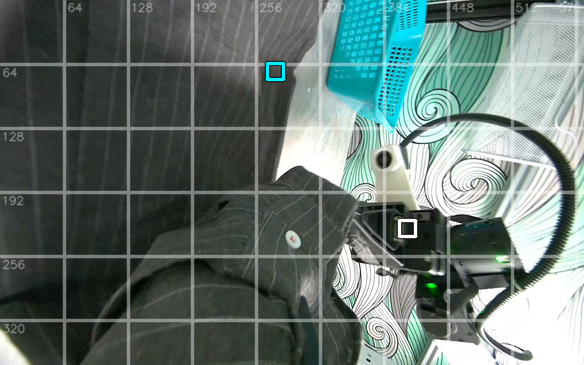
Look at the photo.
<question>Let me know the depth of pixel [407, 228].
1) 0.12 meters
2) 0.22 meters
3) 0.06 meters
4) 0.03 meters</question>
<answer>2</answer>
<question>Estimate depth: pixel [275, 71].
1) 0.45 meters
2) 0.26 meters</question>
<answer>2</answer>
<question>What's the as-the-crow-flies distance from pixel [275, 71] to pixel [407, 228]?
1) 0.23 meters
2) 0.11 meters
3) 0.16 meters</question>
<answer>1</answer>
